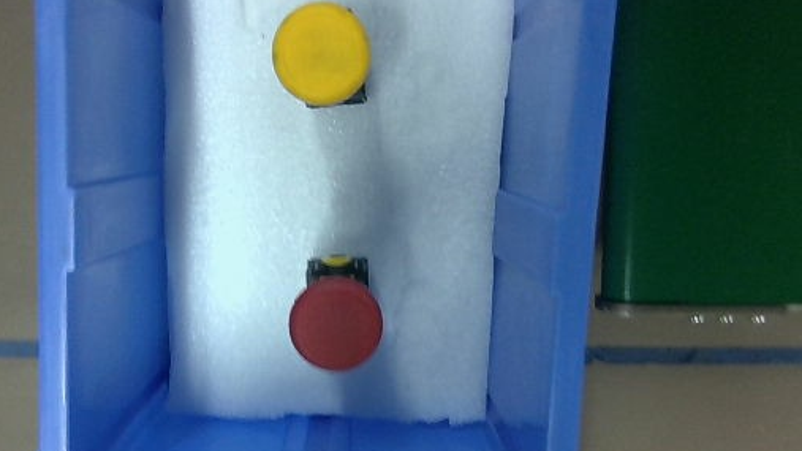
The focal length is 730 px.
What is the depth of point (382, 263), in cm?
37.2
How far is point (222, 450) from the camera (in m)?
0.351
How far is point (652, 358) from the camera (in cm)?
41.4
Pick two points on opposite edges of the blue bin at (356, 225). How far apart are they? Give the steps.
Actual size ~ 20.0 cm
Opposite edges: (40, 225), (593, 225)
Size in pixels = 593 - 40 = 553 px
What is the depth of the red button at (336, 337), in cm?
29.5
